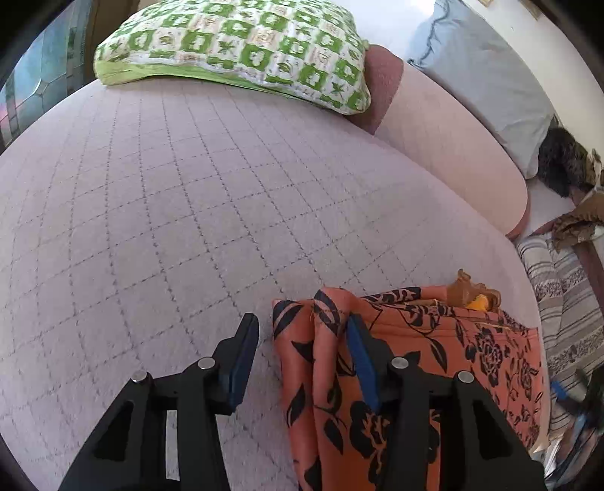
* **proximity winner the surface at (375, 202) vs the long pink bolster at (453, 151):** The surface at (375, 202).
* **range to the pale quilted bed at (181, 212):** 159 mm.
* **extra camera distance the surface at (122, 225) compared to the surface at (240, 411):** 26 mm.
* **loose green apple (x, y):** Loose green apple not found.
* **viewer distance to the surface at (201, 176):** 185 mm.
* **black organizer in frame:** No.
